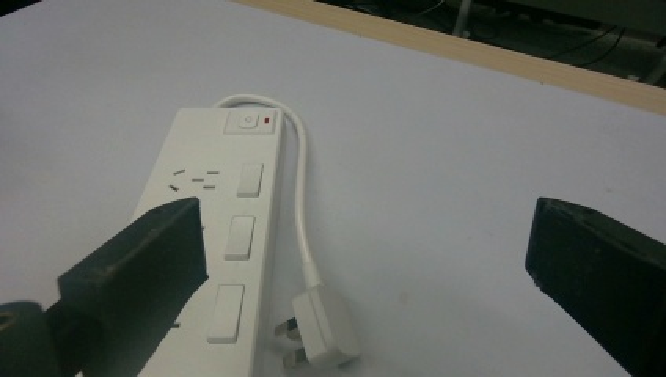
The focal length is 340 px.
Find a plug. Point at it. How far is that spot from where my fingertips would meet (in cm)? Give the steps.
Where the fingertips would meet: at (359, 207), depth ≈ 11.2 cm
Plug: at (319, 327), depth ≈ 16.0 cm
Ahead = object depth - fingertip depth = 16.0 - 11.2 = 4.8 cm
Right of the fingertips ≈ -1.5 cm
Down from the fingertips ≈ 5.9 cm
Straight-line distance = √(ahead² + right² + down²) = √(4.8² + (-1.5)² + 5.9²) = 7.8 cm
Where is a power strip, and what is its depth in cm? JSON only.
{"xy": [219, 161], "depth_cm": 24.0}
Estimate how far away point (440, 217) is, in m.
0.24
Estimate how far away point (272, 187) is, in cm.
22.6
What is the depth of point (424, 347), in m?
0.19
